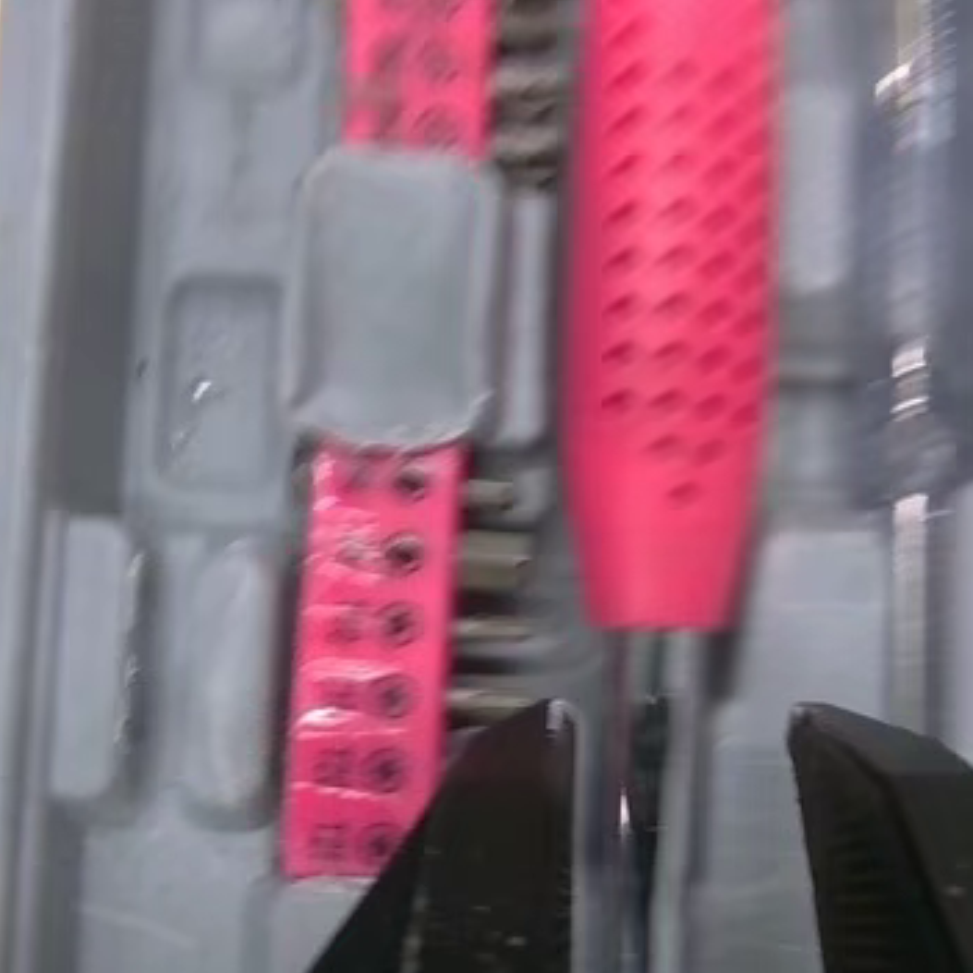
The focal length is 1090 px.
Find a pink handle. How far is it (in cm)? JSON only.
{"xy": [672, 225], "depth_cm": 11.3}
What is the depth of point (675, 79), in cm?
11.6
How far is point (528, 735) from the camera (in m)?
0.091
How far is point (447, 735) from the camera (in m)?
0.118
